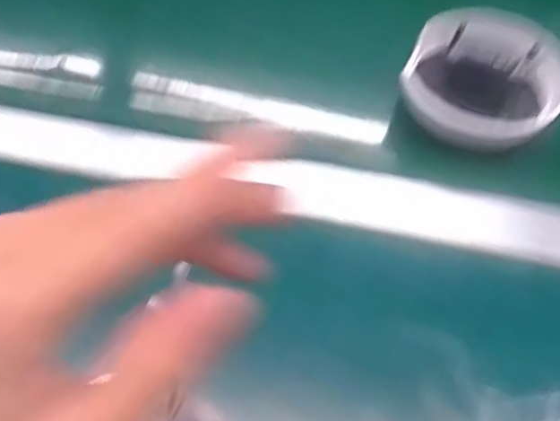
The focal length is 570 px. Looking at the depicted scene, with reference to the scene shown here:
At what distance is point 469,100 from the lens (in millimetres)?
459

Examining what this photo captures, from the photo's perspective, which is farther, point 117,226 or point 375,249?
point 375,249

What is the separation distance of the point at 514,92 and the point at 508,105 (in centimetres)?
1.1

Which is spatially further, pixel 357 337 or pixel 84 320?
pixel 357 337

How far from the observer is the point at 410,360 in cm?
37.5

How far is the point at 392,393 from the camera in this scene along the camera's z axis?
37.0cm

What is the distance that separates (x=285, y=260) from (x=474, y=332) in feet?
0.42

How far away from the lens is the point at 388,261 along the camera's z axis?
385 millimetres

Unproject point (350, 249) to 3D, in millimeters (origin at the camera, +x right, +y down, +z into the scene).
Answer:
(46, 26, 383)

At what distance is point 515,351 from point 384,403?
0.09 metres

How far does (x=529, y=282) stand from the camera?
1.227 feet

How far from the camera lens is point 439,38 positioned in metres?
0.46

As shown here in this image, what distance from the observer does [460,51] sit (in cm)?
46.5

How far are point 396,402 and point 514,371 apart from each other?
0.240 ft

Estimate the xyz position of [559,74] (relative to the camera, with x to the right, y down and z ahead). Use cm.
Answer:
(20.8, -10.2, 43.7)

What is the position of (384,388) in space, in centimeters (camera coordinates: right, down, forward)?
(6.5, 11.1, 37.1)

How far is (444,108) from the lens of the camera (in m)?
0.43

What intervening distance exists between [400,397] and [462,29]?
286 mm

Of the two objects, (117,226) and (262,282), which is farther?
(262,282)

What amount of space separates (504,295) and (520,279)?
14 mm

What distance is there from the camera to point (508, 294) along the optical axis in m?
0.37
